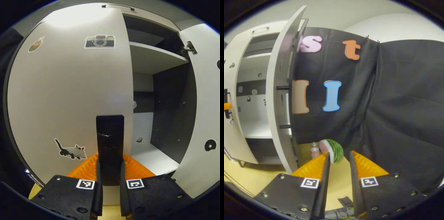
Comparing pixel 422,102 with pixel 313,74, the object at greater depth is pixel 313,74.
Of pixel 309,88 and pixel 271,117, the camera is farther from pixel 309,88.
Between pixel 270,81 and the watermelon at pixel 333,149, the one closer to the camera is pixel 270,81.
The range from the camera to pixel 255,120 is 52.8 centimetres.
